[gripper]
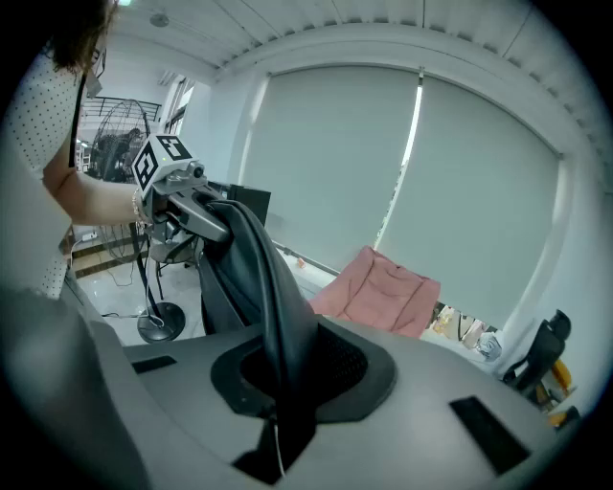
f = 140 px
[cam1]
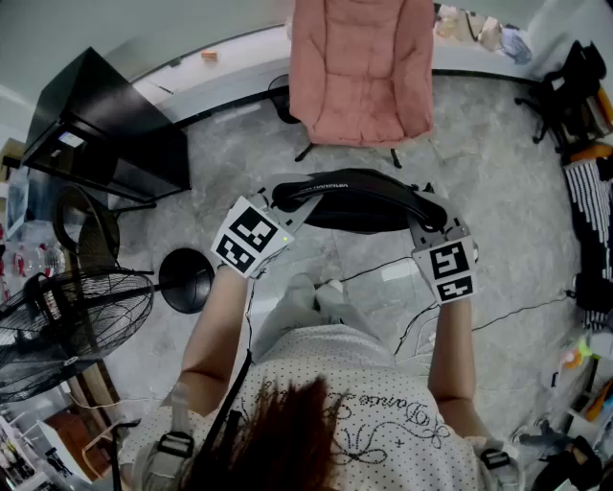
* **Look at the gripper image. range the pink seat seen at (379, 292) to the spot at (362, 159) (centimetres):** 107.2
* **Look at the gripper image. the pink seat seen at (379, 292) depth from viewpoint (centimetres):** 97.0
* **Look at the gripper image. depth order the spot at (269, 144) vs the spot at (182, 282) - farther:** spot at (269, 144)
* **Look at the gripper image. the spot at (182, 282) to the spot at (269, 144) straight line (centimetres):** 173.7
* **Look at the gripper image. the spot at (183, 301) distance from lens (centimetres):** 102.2
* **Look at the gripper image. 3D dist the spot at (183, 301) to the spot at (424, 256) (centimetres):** 213.7
